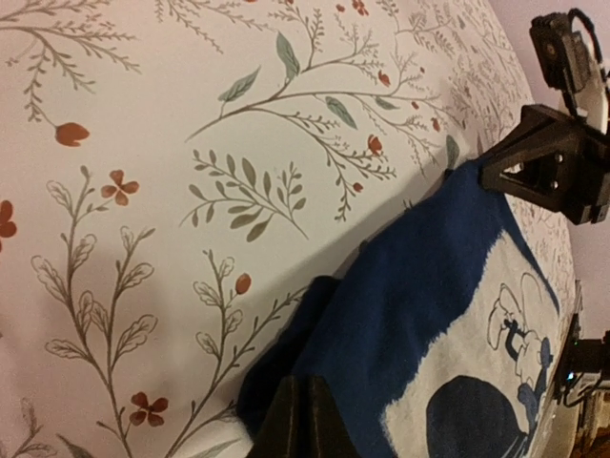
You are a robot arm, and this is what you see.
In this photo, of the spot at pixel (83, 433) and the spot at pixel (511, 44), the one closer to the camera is the spot at pixel (83, 433).
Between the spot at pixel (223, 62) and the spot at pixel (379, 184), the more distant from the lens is the spot at pixel (379, 184).
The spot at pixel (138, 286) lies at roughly 0.096 meters from the camera.
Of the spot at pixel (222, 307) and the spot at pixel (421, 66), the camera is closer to the spot at pixel (222, 307).
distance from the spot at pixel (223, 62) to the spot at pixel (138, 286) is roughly 0.096 meters
